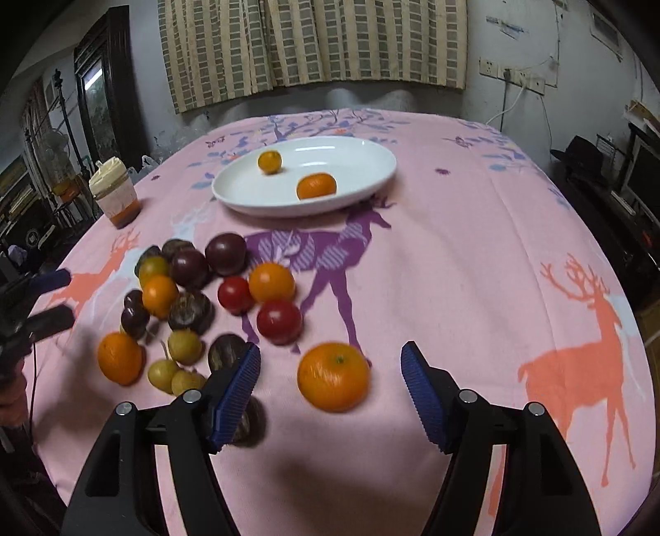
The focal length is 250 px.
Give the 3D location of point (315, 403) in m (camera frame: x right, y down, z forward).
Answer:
(-0.009, 0.070, 0.133)

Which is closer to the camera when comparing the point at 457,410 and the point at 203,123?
the point at 457,410

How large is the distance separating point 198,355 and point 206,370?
0.013 meters

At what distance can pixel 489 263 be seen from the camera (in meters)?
0.204

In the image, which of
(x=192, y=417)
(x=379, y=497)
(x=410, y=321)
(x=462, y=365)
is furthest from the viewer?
(x=410, y=321)

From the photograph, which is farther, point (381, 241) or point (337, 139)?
point (337, 139)

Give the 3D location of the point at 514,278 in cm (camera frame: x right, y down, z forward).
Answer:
(16.6, -0.2, 18.8)

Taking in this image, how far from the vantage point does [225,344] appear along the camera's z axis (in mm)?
150

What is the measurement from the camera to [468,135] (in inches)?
18.41

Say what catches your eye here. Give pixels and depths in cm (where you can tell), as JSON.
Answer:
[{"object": "pink deer-print cloth", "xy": [474, 247], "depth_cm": 22.1}, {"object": "lidded cup", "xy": [116, 193]}, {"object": "white oval plate", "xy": [363, 164], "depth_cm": 34.8}]

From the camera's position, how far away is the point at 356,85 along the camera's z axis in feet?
2.813

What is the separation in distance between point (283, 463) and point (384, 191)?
304mm

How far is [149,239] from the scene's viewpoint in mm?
296

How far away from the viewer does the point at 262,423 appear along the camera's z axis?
5.40 inches

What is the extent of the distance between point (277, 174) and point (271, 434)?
351 millimetres

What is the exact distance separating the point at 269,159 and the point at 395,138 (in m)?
0.268

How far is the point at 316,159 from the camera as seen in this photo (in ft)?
1.261

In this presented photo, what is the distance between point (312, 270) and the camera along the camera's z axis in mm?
224
